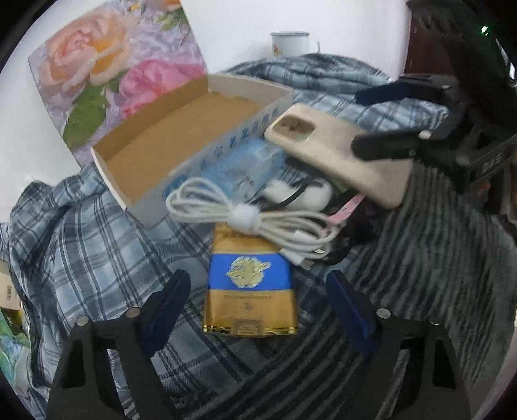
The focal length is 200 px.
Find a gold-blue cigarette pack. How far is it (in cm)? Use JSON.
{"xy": [250, 295], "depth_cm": 11.1}
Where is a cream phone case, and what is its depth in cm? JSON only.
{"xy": [309, 134], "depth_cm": 18.0}
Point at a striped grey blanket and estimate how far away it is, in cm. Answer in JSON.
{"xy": [309, 378], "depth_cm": 7.8}
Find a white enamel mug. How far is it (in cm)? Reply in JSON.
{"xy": [290, 48], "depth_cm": 34.9}
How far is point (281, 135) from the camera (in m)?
0.19
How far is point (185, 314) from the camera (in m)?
0.13
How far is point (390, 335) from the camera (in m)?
0.05
